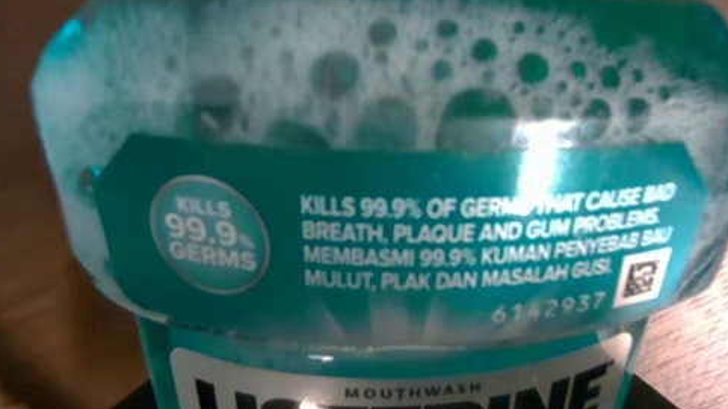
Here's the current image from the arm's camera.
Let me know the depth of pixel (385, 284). 5.1 centimeters from the camera.
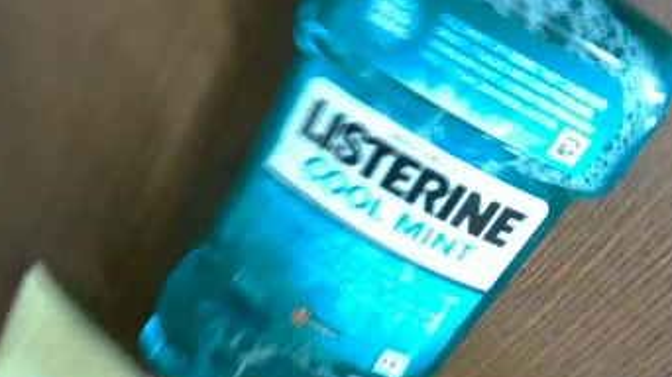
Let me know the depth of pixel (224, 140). 18.2 centimeters from the camera.
